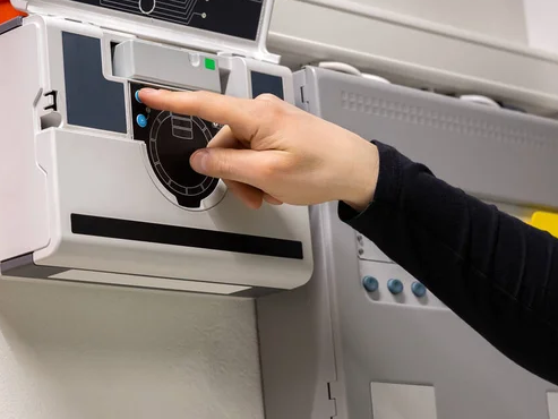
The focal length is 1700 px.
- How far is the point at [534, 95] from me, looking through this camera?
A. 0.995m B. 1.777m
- B.
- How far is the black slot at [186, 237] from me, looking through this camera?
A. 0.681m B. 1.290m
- B.
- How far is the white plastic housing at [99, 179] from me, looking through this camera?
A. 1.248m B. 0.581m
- A.
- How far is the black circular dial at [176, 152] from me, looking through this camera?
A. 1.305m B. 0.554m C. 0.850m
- A.
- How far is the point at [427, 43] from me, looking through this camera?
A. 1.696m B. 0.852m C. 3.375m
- A.
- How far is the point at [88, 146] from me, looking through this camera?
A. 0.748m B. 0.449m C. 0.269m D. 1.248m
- D.
